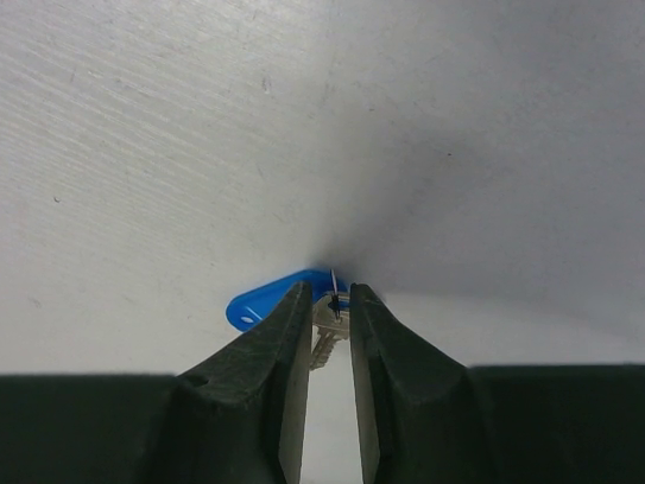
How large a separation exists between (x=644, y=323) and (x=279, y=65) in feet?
0.460

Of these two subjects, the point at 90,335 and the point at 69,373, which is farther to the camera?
the point at 69,373

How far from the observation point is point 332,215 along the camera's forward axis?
0.138m

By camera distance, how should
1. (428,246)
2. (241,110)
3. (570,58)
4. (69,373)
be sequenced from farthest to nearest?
(69,373)
(428,246)
(241,110)
(570,58)

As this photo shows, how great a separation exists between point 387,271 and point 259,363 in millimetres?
75

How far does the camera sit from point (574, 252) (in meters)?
0.134

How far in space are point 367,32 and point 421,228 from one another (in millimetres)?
58

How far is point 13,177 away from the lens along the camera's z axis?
14.6cm

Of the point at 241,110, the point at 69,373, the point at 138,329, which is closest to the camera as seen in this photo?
the point at 241,110

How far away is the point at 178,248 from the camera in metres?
0.157

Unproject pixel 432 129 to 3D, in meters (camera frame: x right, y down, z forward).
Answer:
(0.027, -0.028, 0.115)

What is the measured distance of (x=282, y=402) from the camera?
0.074 meters

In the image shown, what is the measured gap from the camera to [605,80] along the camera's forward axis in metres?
0.100

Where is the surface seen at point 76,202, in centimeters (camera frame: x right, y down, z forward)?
(-7.7, -1.3, 14.9)

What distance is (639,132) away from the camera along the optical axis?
0.107m

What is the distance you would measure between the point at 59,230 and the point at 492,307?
0.483ft

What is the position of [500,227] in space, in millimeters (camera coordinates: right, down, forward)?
(51, -4, 132)

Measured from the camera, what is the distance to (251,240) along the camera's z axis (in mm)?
149

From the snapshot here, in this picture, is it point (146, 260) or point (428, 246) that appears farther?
point (146, 260)

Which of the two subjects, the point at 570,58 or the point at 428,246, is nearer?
the point at 570,58

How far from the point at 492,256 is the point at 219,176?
3.31 inches

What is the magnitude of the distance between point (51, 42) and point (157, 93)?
2.7cm

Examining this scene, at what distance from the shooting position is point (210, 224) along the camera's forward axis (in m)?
0.147
